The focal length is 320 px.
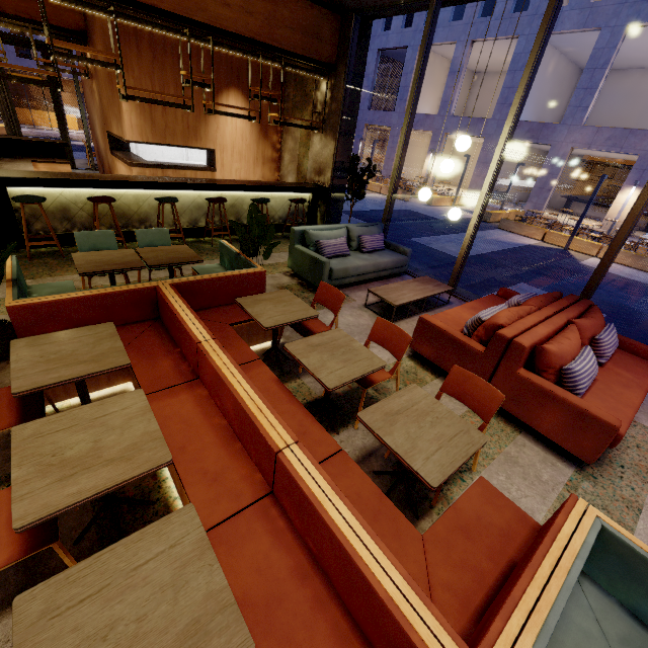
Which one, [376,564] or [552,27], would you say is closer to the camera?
[376,564]

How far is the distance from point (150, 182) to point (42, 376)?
493 cm

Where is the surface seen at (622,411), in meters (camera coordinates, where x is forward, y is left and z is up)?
(3.12, -2.88, -0.84)

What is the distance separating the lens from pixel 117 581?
4.11 feet

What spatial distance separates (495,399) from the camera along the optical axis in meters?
2.49

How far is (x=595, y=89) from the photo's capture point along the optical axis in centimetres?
1627

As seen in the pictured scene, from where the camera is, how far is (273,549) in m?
1.71

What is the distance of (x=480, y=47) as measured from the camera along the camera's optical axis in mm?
20969

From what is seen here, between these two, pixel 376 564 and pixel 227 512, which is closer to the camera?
pixel 376 564

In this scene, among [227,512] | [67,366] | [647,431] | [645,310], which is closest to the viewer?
[227,512]

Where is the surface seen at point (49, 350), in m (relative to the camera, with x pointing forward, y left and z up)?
(2.31, 1.96, -0.19)

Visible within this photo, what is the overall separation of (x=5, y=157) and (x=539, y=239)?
18606mm

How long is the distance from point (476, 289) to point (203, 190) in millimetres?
6722

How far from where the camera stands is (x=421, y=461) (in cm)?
193

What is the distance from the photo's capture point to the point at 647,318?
788 centimetres

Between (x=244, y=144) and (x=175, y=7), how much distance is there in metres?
3.62

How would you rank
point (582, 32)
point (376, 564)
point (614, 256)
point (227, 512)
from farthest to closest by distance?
point (582, 32), point (614, 256), point (227, 512), point (376, 564)

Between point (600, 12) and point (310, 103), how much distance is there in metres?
18.1

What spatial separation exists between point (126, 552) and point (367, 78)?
33.0 meters

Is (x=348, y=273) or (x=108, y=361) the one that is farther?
(x=348, y=273)

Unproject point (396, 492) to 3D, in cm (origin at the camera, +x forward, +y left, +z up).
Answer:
(258, -58, -134)

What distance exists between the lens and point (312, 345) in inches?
111

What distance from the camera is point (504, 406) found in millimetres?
3445
